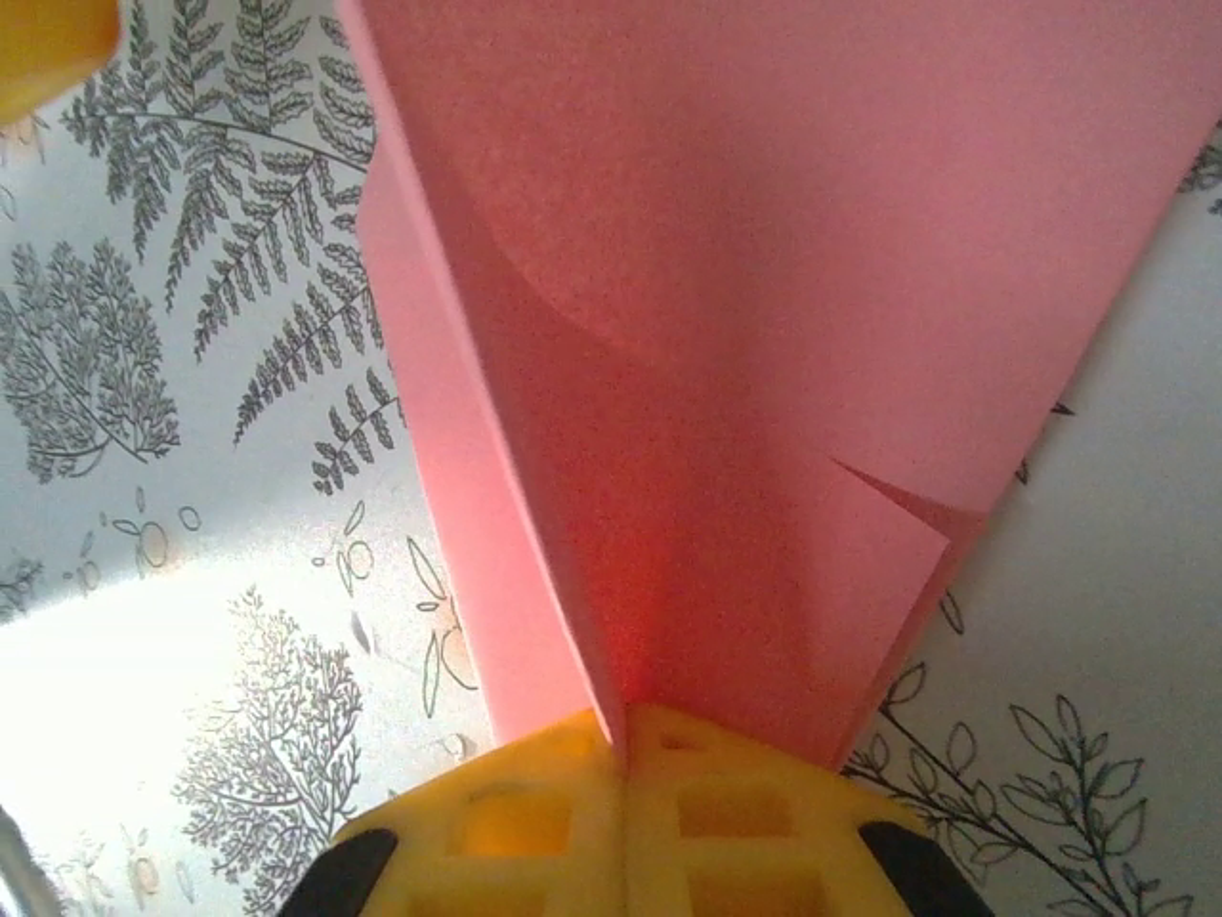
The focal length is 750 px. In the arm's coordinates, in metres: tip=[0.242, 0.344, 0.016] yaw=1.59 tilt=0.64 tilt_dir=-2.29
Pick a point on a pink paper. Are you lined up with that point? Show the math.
Pink paper: pixel (766, 277)
Where the gripper would land if lowered vertically: (637, 733)
Gap right in the image ≈ 0.019 m
Gap up in the image ≈ 0.055 m
Image right, in the arm's axes = (cos(yaw), sin(yaw)) = (cos(1.59), sin(1.59)) = (-0.019, 1.000)
Image up, in the arm's axes = (-sin(yaw), cos(yaw)) = (-1.000, -0.019)
Move = gap right · image right + gap up · image up = 0.019 · (-0.019, 1.000) + 0.055 · (-1.000, -0.019) = (-0.055, 0.018) m
Goal = tip + move = (0.242, 0.344) + (-0.055, 0.018) = (0.187, 0.362) m
Distance to move = √((-0.055)² + 0.018²) = 0.058 m
Lined up (within 0.02 m)? 0.058 ≥ 0.02, so no
